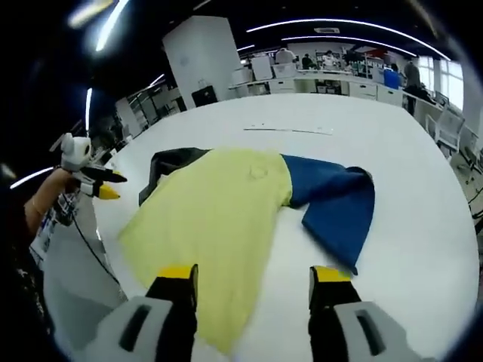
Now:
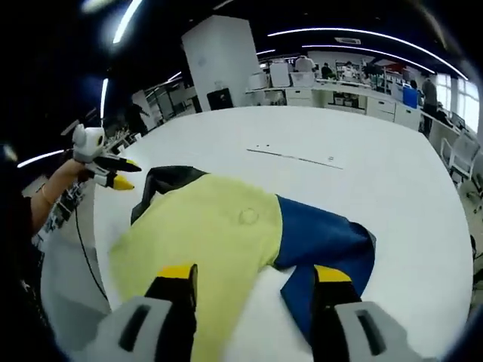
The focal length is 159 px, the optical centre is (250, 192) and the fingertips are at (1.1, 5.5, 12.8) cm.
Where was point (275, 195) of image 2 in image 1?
[280, 154]
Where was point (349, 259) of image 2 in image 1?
[353, 192]
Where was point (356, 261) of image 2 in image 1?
[360, 194]
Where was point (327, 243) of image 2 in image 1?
[331, 182]
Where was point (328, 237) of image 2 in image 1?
[332, 177]
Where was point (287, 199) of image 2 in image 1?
[291, 156]
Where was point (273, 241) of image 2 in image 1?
[285, 187]
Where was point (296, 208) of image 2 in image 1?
[299, 161]
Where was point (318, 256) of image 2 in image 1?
[326, 192]
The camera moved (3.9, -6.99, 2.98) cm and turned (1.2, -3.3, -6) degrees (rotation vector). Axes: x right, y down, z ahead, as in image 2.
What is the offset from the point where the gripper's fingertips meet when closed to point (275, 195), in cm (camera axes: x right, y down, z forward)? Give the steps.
In image 1: (280, 154)
Lens distortion: small
Corrected for the turn = (280, 154) rotated by (-1.2, 3.3, 6) degrees = (293, 161)
Disparity in y = 161 - 195 = -34 px
Pixels from centre = 161 - 192 = -31 px
Depth = (focal length * move down - pixels from centre * move ahead) / disparity = (159 * (-6.99) - (-31) * 2.98) / (-34) = (-1111.41 - (-92.38)) / (-34) = -1019.03 / (-34) = 30.0 cm
Right of the camera: about 4.9 cm
Down from the camera: about 0.6 cm
From the fingertips = (right, down, depth) - fingertips = (4.9, 0.6, 30.0) - (1.1, 5.5, 12.8) = (3.8, -4.9, 17.2) cm
Between the fingers? no
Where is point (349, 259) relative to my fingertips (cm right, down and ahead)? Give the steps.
In image 1: (353, 192)
Lens distortion: too large to triangulate
Estimated depth: about 17.8 cm
Right of the camera: about 13.9 cm
Down from the camera: about 9.3 cm
From the fingertips = (right, down, depth) - fingertips = (13.9, 9.3, 17.8) - (1.1, 5.5, 12.8) = (12.8, 3.8, 5.0) cm
Between the fingers? no
